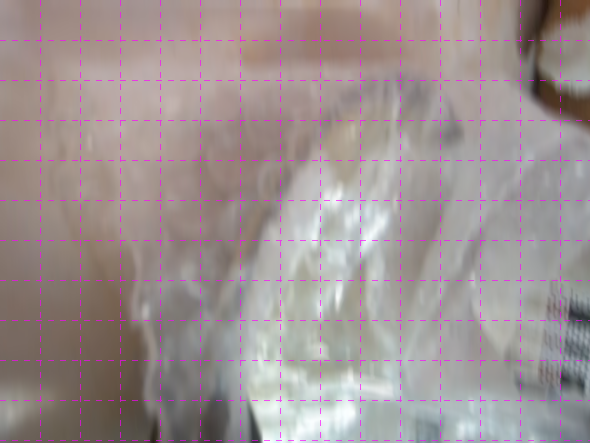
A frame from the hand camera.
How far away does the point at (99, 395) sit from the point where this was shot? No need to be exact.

Estimated at 9 centimetres.

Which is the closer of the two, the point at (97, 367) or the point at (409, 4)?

The point at (97, 367) is the nearer one.

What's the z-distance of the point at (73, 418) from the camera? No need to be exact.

About 8 centimetres from the camera.

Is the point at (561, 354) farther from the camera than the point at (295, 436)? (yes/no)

Yes.

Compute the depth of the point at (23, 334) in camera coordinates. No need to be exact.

That's 7 centimetres.

